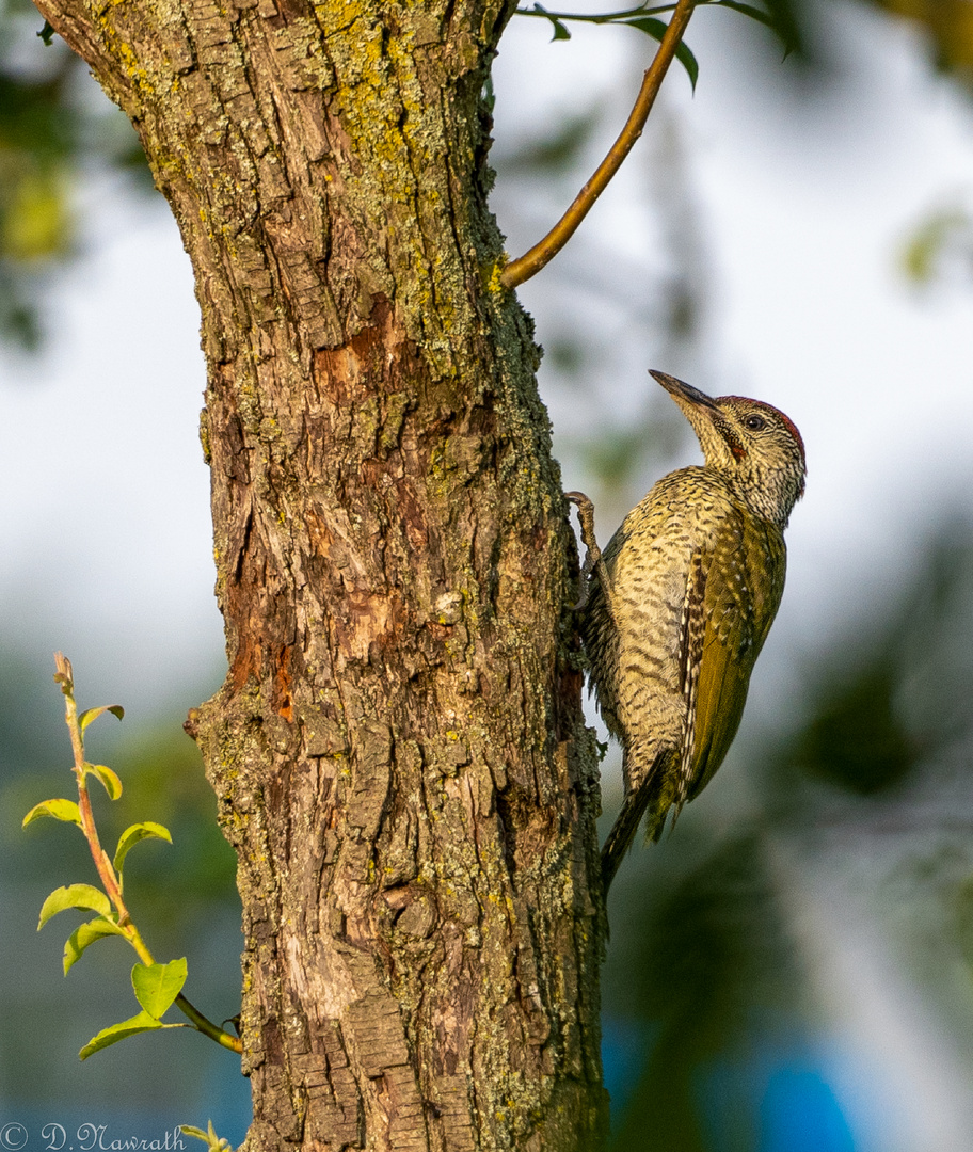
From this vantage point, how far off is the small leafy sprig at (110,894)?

91.1 centimeters

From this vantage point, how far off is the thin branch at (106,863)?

91.1 centimeters

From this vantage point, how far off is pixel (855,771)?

61.1 centimeters

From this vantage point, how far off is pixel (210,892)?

128.3 centimeters

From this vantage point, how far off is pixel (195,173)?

91.2 centimeters

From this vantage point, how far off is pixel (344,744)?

91.6 centimeters

